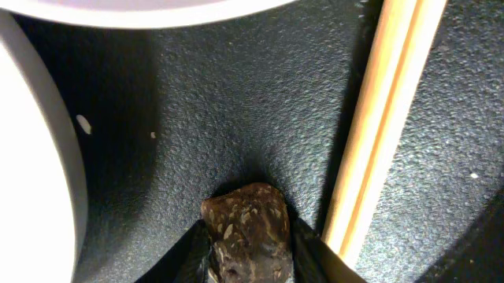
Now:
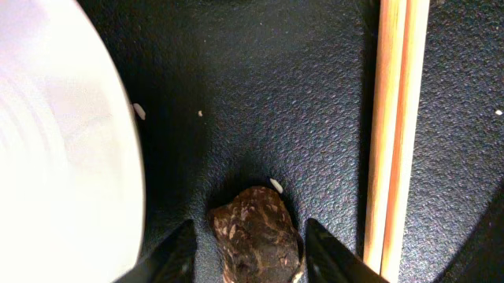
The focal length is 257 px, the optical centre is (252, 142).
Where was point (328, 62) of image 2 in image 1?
[302, 98]
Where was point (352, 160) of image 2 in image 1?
[312, 202]
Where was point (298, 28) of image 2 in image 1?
[274, 55]
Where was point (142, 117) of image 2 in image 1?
[87, 131]
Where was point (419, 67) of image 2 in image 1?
[400, 123]
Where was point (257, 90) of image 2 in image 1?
[218, 119]
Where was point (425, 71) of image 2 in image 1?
[408, 122]
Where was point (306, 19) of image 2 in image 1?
[285, 45]
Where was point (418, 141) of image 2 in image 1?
[385, 192]
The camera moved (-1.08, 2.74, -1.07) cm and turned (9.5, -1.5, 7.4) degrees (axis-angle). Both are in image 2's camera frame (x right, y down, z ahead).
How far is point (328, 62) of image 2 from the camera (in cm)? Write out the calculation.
Match in image 1: (302, 98)
Lens distortion: small
With the camera's turn undone = (302, 98) rotated by (-9.5, 1.5, -7.4) degrees = (305, 134)
Parallax in y = 134 - 62 = 72 px
Pixels from centre = 134 - 142 = -8 px
Depth = (focal length · move down - pixels from centre · move ahead) / parallax = (257 · 2.74 - (-8) · (-1.07)) / 72 = (704.18 - 8.56) / 72 = 695.62 / 72 = 9.7 cm
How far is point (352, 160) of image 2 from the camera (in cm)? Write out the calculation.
Match in image 1: (312, 202)
Lens distortion: small
With the camera's turn undone = (312, 202) rotated by (-9.5, 1.5, -7.4) degrees = (333, 240)
Parallax in y = 240 - 160 = 80 px
Pixels from centre = 240 - 142 = 98 px
Depth = (focal length · move down - pixels from centre · move ahead) / parallax = (257 · 2.74 - 98 · (-1.07)) / 80 = (704.18 - (-104.86)) / 80 = 809.04 / 80 = 10.1 cm
